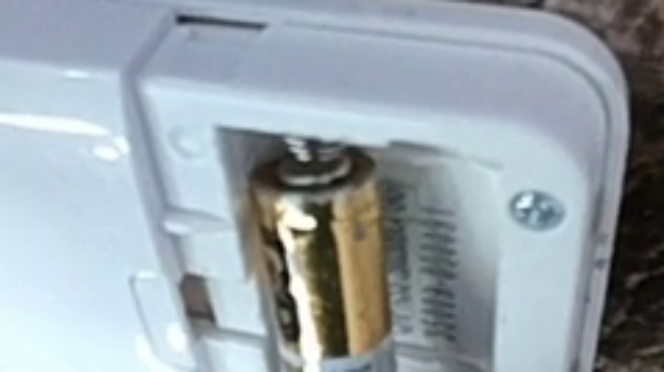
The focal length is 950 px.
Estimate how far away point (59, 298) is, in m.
0.087
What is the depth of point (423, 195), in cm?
7.6
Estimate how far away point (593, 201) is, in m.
0.068
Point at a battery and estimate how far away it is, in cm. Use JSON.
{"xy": [318, 192], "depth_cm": 7.3}
